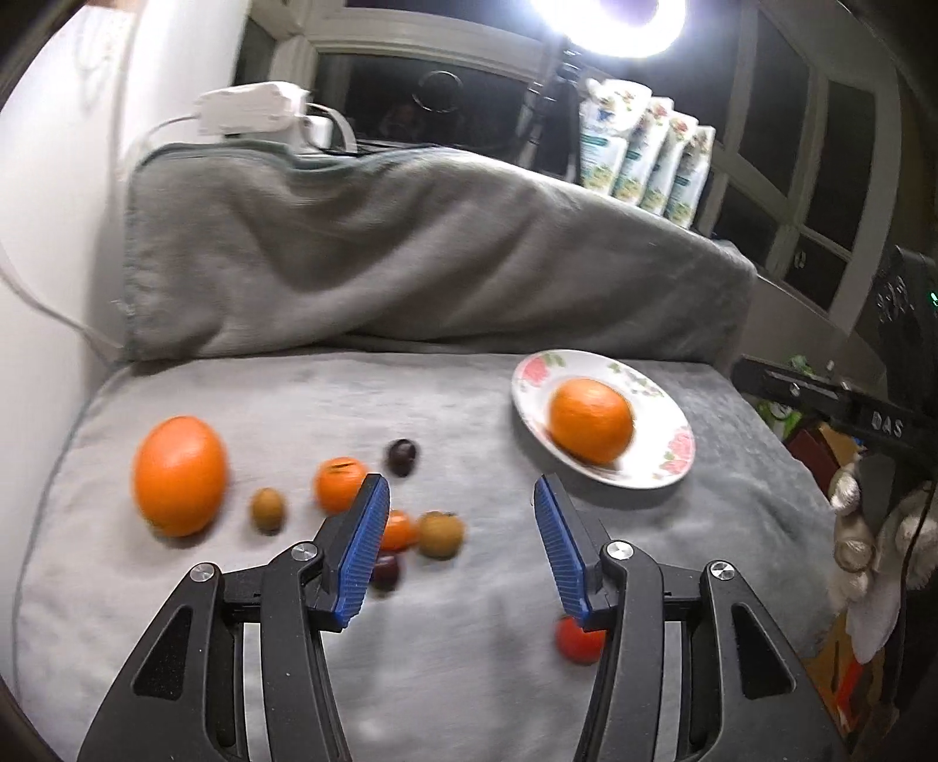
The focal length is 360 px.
> the small brown fruit @ 441,533 how wide
A. 2.6 cm B. 1.5 cm C. 4.5 cm
A
> Which is closer: the grey blanket @ 255,247, the large orange @ 180,466?
A. the grey blanket B. the large orange
B
> At what distance from the camera does the small brown fruit @ 441,533 appear?
A. 19.0 cm B. 32.3 cm C. 93.1 cm D. 54.8 cm
A
